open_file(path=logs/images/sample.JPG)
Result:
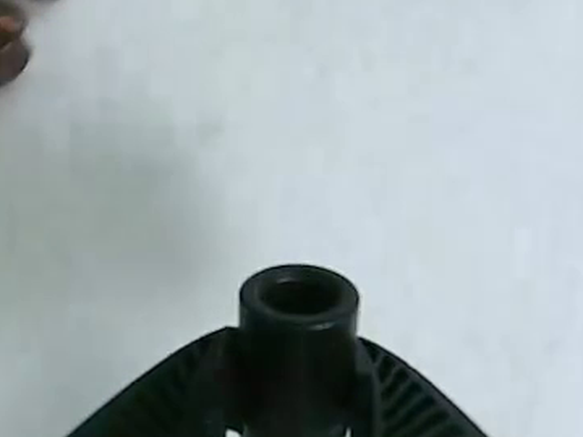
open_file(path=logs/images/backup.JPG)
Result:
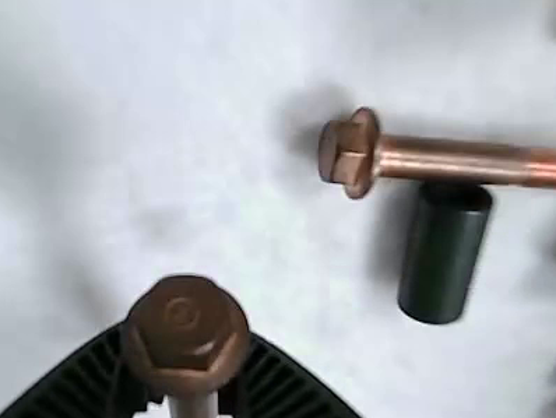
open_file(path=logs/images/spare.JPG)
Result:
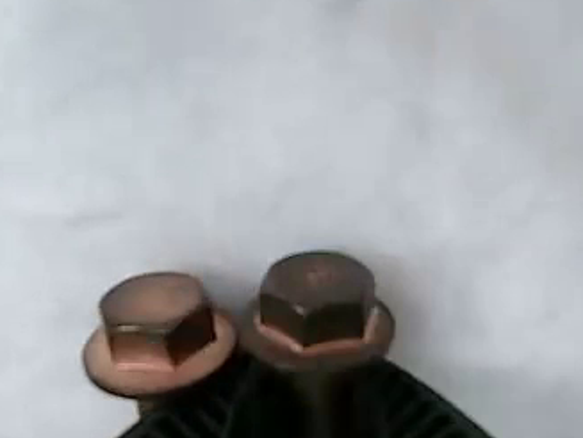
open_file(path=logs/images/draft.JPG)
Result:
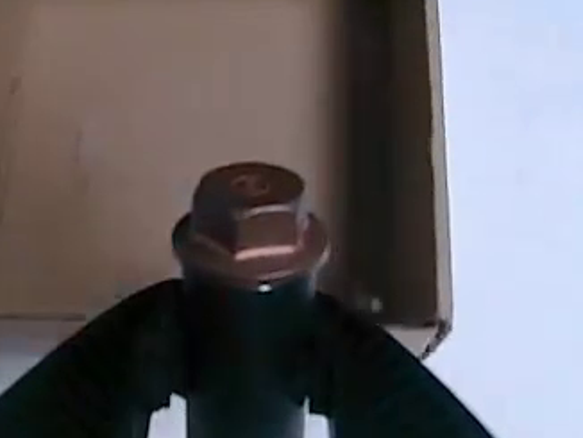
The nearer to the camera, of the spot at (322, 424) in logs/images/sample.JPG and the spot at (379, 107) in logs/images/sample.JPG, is the spot at (322, 424) in logs/images/sample.JPG.
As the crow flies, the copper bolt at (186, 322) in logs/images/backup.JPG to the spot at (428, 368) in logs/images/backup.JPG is 12 cm.
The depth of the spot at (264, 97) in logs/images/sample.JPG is 18 cm.
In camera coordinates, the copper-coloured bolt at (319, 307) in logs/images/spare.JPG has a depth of 11 cm.
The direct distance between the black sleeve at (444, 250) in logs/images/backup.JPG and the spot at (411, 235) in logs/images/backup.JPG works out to 1 cm.
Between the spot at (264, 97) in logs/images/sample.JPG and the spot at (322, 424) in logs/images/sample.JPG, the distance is 9 cm.
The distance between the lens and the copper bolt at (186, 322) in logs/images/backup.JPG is 10 cm.
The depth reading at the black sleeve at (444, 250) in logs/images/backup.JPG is 16 cm.
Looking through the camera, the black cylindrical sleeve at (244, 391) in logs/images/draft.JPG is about 13 cm away.
